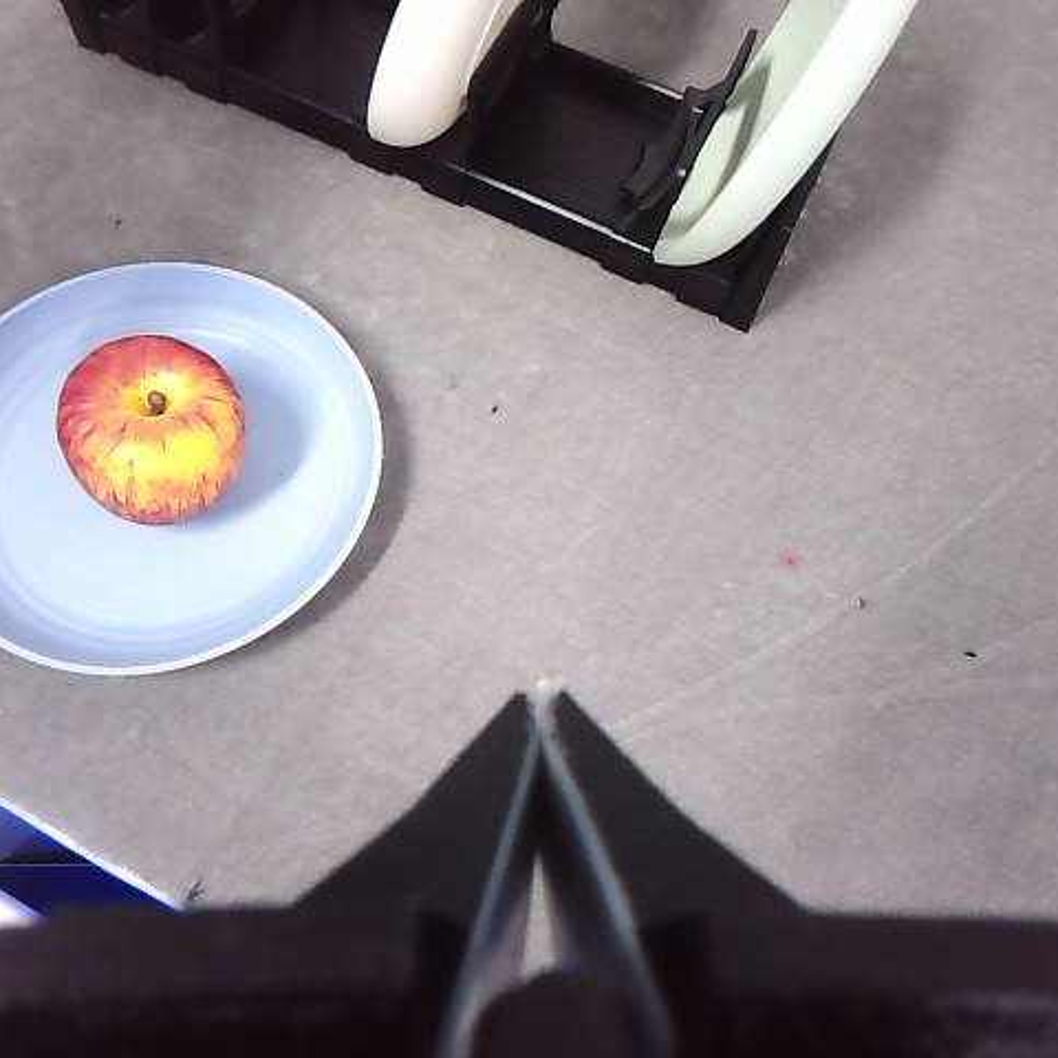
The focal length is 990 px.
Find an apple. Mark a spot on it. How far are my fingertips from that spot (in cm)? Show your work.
Where the fingertips would meet: pixel (543, 717), depth: about 13.4 cm
Apple: pixel (153, 428), depth: about 39.2 cm
Ahead = object depth - fingertip depth = 39.2 - 13.4 = 25.8 cm
Right of the fingertips: about -15.4 cm
Down from the fingertips: about -6.4 cm
Distance = sqrt(ahead^2 + right^2 + down^2) = sqrt(25.8^2 + (-15.4)^2 + (-6.4)^2) = 30.7 cm
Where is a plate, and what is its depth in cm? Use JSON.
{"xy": [78, 589], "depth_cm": 43.4}
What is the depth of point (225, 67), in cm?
52.5
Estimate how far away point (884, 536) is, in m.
0.478
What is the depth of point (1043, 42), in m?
0.614
